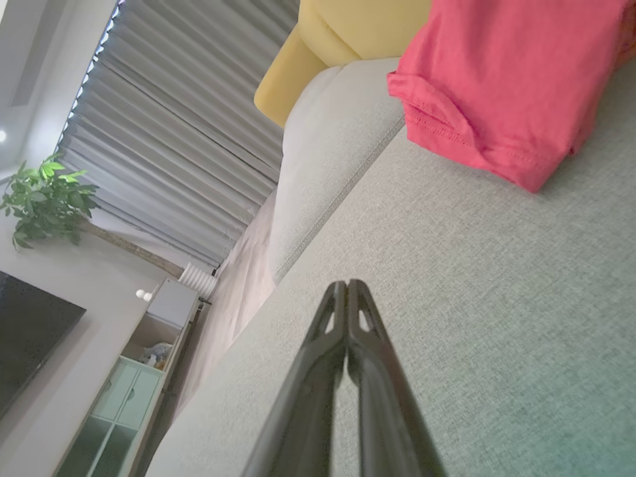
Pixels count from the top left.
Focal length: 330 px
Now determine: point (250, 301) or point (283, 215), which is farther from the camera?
It's point (250, 301).
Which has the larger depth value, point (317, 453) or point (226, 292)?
Point (226, 292), by depth.
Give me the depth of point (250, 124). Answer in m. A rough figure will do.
3.6 metres or so.
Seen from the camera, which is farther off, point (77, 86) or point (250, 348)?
Point (77, 86) lies farther out.
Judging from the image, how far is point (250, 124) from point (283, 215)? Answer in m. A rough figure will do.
Straight line: 3.1 metres.
